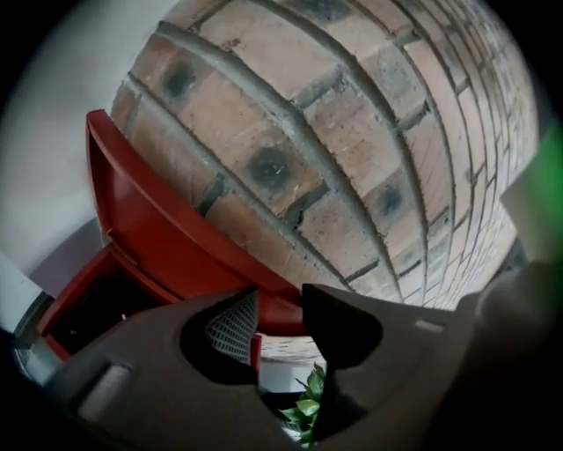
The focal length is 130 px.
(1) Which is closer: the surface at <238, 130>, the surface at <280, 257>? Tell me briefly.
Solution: The surface at <238, 130> is in front.
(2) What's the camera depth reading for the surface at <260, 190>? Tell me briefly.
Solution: That's 0.106 m.
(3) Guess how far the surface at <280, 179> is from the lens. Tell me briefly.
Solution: The surface at <280, 179> sits about 0.101 m away.
